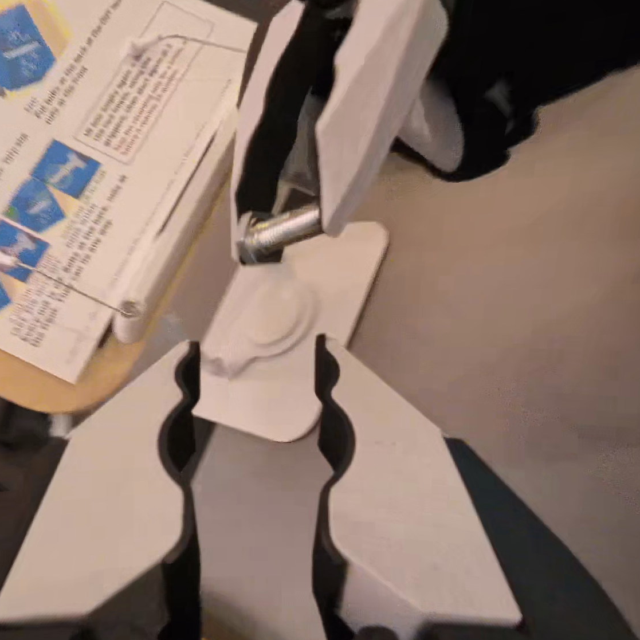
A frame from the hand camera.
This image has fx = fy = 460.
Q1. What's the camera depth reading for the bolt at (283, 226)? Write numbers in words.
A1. one hundred forty-seven millimetres

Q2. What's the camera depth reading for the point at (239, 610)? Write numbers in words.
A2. three hundred fourteen millimetres

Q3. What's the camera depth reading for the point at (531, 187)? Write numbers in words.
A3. four hundred eleven millimetres

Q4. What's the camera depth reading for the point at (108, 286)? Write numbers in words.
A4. two hundred seventy-seven millimetres

